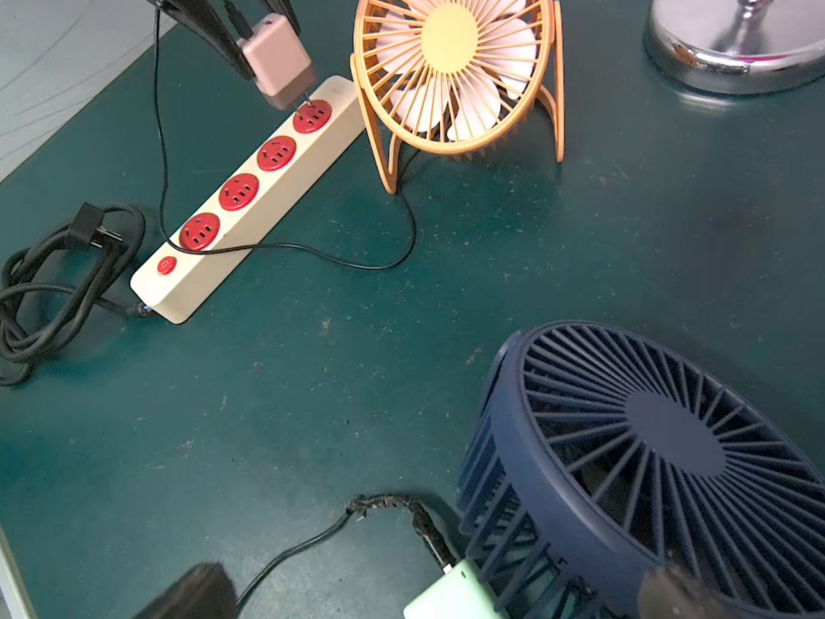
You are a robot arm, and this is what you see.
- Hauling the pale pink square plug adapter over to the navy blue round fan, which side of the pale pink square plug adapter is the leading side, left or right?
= right
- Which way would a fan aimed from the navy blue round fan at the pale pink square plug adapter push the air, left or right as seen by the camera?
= left
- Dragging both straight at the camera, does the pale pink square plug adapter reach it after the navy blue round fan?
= yes
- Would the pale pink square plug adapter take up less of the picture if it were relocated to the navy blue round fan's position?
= no
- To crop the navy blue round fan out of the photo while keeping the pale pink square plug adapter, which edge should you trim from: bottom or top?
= bottom
